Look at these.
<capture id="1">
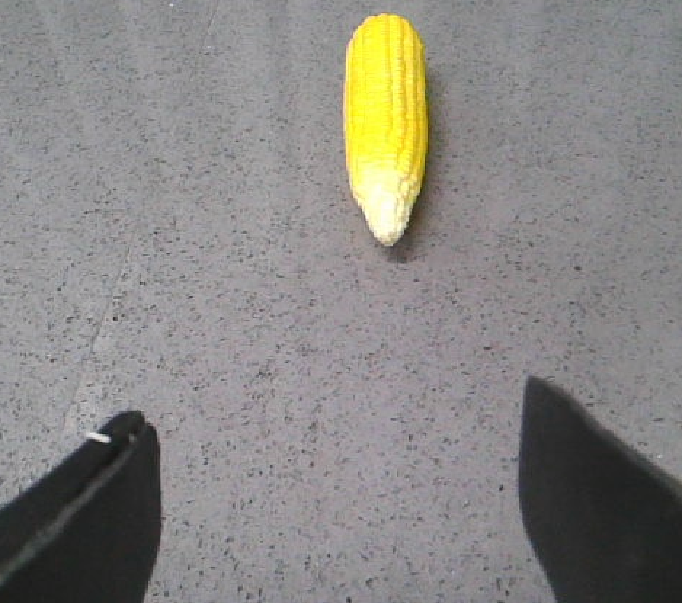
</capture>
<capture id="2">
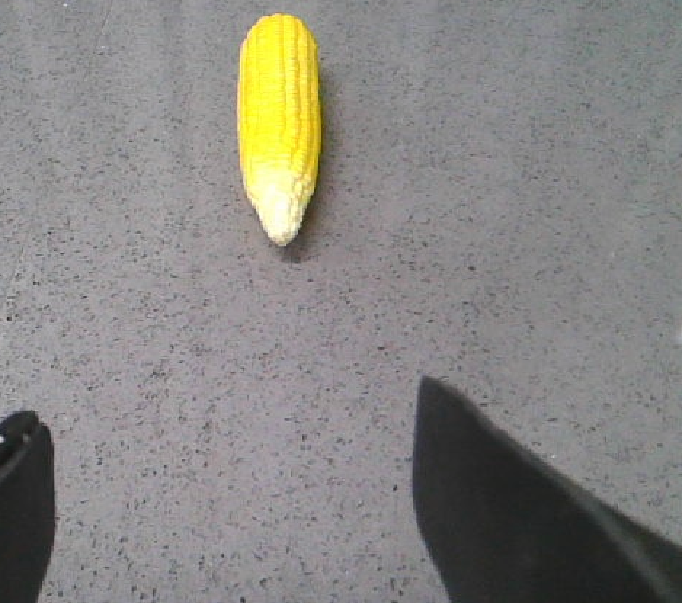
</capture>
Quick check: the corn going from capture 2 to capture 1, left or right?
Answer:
right
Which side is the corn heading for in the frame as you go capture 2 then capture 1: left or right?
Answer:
right
